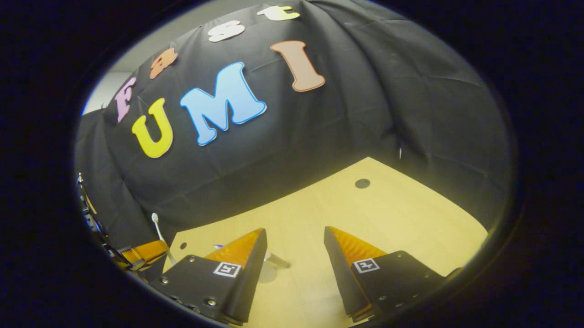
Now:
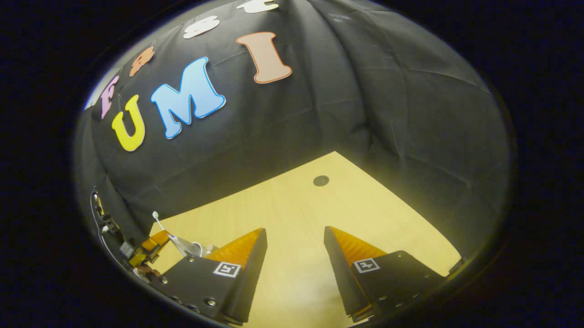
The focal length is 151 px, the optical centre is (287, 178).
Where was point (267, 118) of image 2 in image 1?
[306, 125]
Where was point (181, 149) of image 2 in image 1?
[215, 156]
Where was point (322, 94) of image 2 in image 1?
[354, 103]
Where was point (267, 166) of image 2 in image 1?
[305, 173]
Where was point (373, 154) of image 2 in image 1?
[401, 157]
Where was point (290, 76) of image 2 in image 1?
[324, 85]
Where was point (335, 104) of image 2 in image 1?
[365, 111]
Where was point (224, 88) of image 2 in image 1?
[263, 94]
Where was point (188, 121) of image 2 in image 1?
[224, 127]
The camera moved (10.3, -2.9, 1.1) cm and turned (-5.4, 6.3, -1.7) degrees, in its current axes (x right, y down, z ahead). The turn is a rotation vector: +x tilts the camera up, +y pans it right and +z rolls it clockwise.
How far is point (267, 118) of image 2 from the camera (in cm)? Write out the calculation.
In image 1: (306, 125)
Lens distortion: too large to triangulate
Estimated depth ~ 55.7 cm
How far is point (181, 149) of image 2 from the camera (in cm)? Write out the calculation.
In image 1: (215, 156)
Lens distortion: too large to triangulate
Estimated depth ~ 55.8 cm
